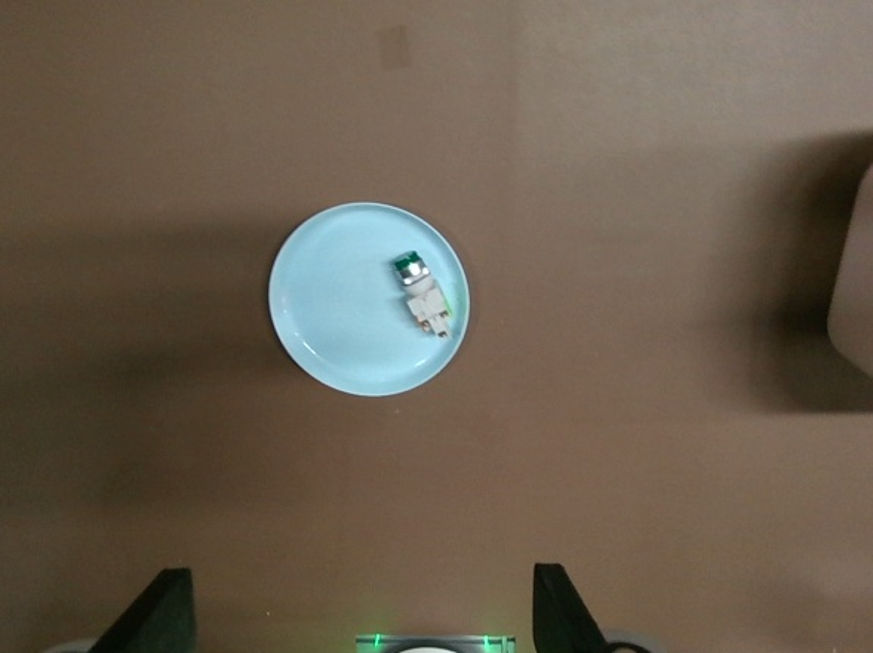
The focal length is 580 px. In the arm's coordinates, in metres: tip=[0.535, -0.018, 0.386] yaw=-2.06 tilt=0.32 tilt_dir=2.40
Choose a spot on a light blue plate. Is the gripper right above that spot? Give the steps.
Light blue plate: pixel (344, 322)
Going straight down, the gripper lands at: (425, 268)
Error right in the picture: about -0.078 m
Error up in the picture: about -0.057 m
Picture right, in the arm's axes = (cos(yaw), sin(yaw)) = (cos(-2.06), sin(-2.06)) = (-0.470, -0.883)
Picture up, in the arm's axes = (-sin(yaw), cos(yaw)) = (0.883, -0.470)
Move = error right * picture right + error up * picture up = -0.078 * (-0.470, -0.883) + (-0.057) * (0.883, -0.470) = (-0.014, 0.096) m
Target = tip + move = (0.535, -0.018) + (-0.014, 0.096) = (0.521, 0.078) m
Distance to move = sqrt((-0.014)^2 + 0.096^2) = 0.097 m
Lined up (within 0.02 m)? 0.097 >= 0.02, so no
